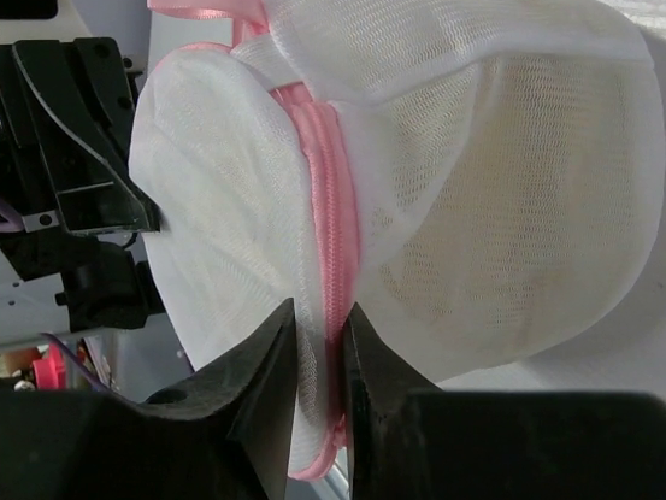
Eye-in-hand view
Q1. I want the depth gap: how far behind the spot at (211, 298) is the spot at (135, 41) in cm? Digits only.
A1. 47.3

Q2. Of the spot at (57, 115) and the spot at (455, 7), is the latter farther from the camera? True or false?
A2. false

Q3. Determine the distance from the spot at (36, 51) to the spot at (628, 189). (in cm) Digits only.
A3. 27.7

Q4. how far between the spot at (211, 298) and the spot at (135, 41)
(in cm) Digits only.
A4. 61.1

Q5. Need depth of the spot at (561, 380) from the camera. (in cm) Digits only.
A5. 23.2

